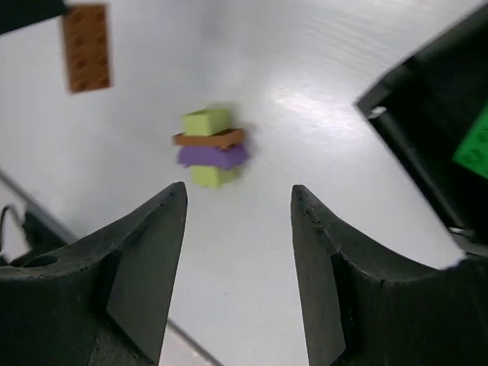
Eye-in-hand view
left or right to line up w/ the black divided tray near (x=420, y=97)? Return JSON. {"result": "right"}
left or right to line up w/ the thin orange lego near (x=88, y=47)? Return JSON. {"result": "left"}
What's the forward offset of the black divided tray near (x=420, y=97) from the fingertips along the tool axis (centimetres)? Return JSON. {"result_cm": 11.0}
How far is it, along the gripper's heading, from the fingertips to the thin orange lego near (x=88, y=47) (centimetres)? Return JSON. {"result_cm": 13.8}
